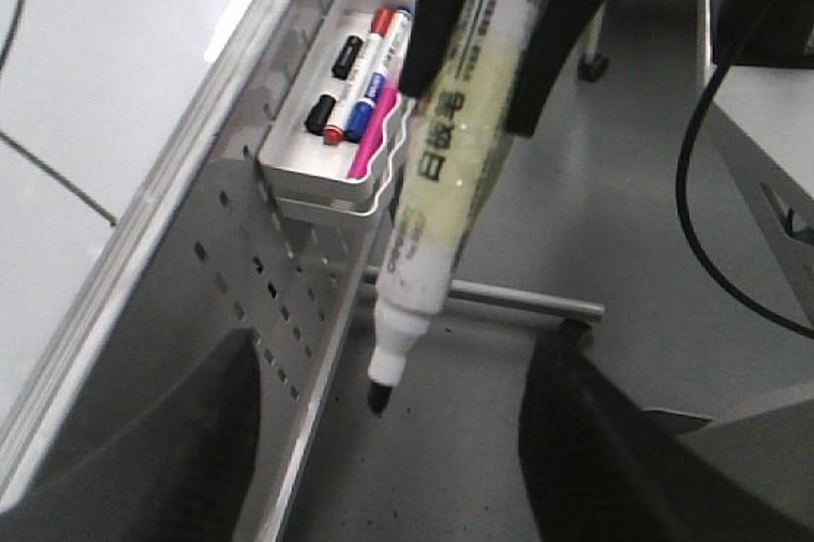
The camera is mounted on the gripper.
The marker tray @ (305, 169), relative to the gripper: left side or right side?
For the marker tray @ (305, 169), it's left.
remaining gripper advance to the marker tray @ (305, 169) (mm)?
That'd be 406 mm.
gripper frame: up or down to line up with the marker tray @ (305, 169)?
It's down in the gripper's frame.
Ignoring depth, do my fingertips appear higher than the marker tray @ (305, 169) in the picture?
No.
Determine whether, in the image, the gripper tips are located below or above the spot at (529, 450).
The gripper tips appear above the spot at (529, 450) in the image.
